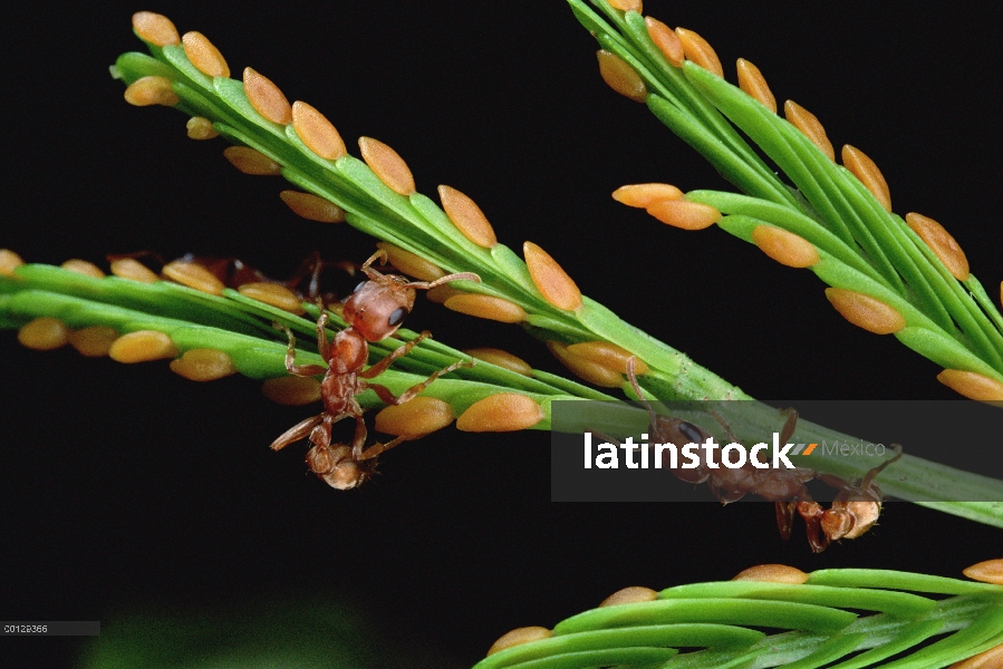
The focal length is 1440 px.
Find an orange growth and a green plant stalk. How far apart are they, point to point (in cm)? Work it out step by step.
Orange growth: pixel (866, 311), depth ~ 2.7 cm
Green plant stalk: pixel (418, 228), depth ~ 2.6 cm
Difference across the image ~ 0.8 cm
Depth difference = 2.7 - 2.6 = 0.1 cm
Distance = sqrt(difference across the image**2 + depth difference**2) = sqrt(0.8**2 + 0.1**2) = 0.8 cm
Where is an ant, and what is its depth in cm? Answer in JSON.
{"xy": [779, 483], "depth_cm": 2.8}
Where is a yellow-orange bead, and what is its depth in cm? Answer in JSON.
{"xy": [608, 356], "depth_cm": 2.7}
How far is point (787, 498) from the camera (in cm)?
2.8
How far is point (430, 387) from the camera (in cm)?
2.7
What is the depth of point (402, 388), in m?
0.027
